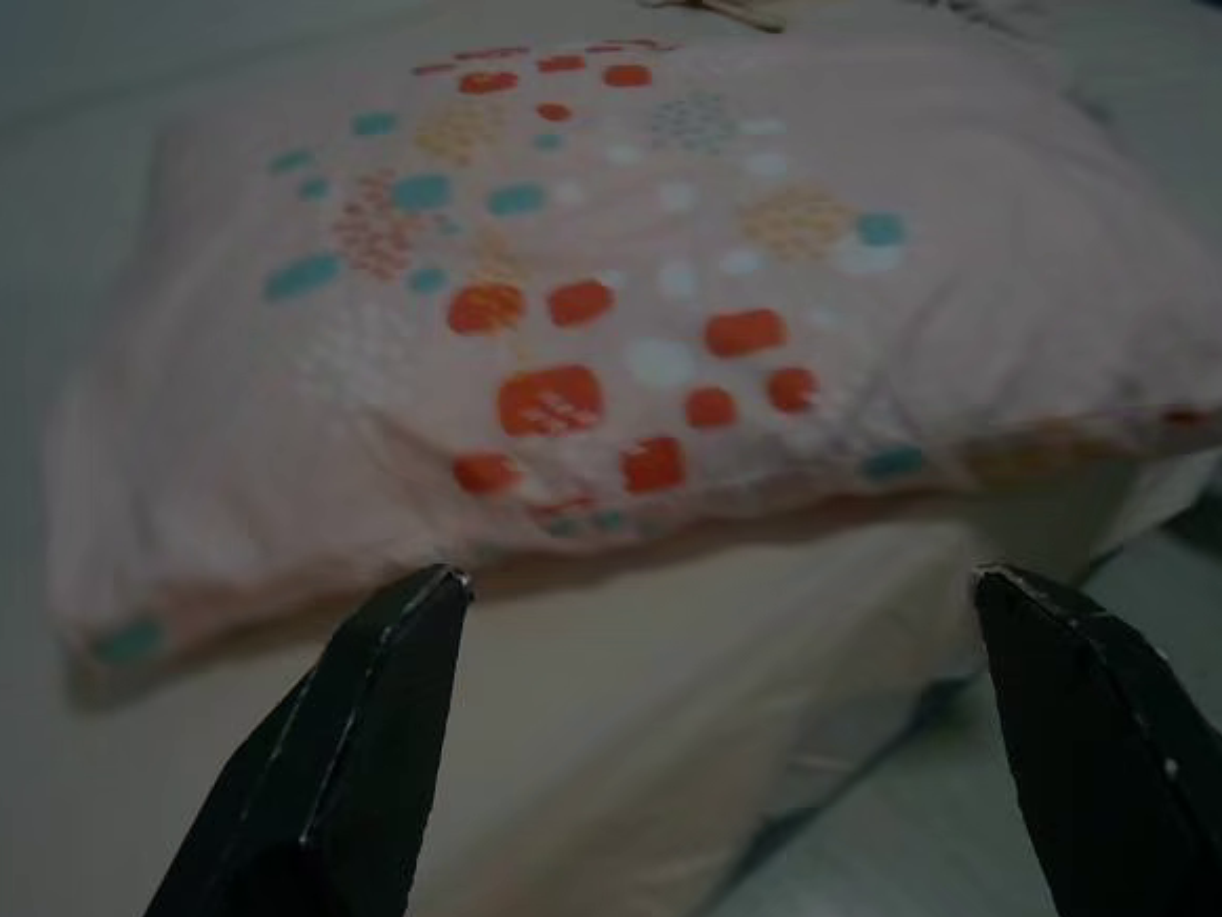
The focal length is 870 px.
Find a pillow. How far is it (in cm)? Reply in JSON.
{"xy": [467, 306], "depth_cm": 40.7}
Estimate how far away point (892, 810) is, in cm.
84.1
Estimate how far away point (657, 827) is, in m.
0.440
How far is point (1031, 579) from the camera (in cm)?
10.5
